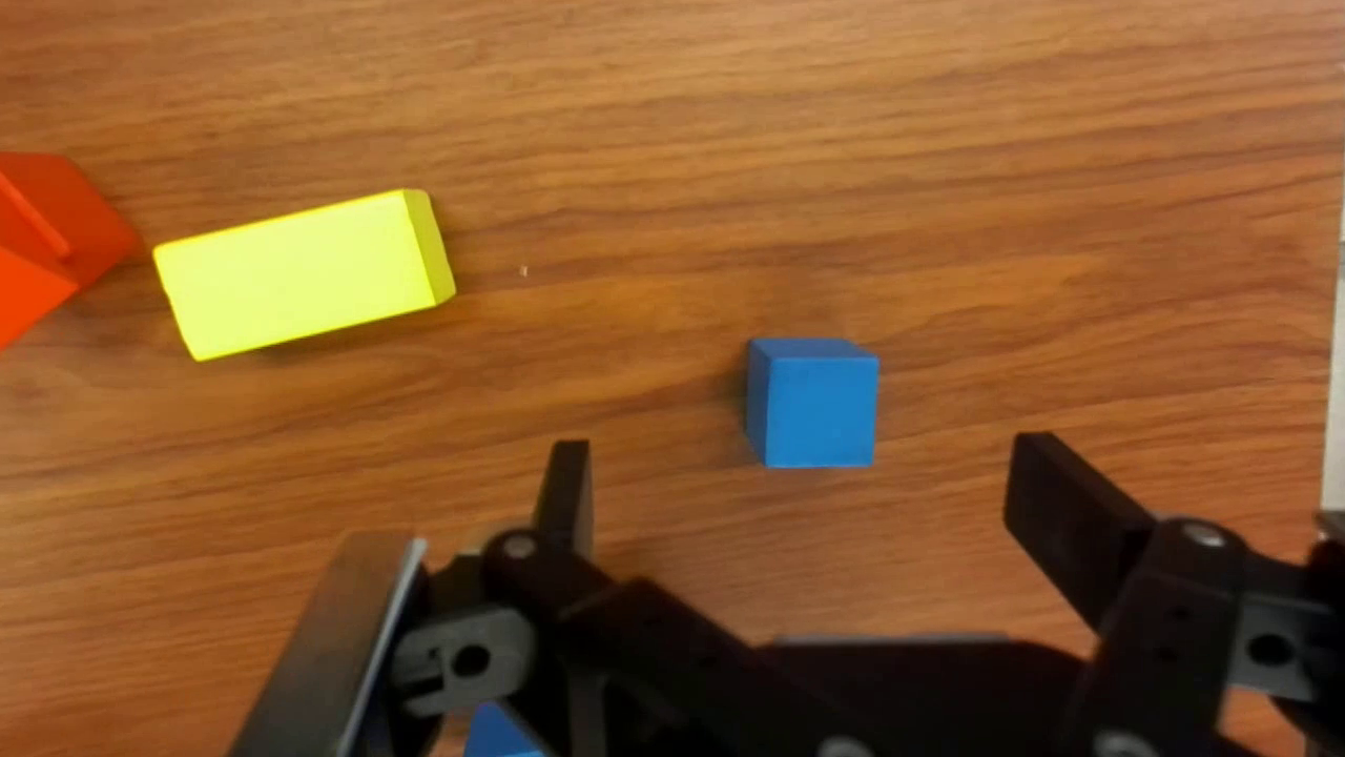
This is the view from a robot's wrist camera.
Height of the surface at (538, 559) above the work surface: 11.6 cm.
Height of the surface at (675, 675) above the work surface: 14.6 cm.
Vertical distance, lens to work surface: 21.6 cm.
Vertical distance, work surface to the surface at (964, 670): 14.0 cm.
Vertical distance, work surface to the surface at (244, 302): 2.9 cm.
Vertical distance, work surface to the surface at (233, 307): 2.9 cm.
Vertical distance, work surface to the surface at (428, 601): 11.5 cm.
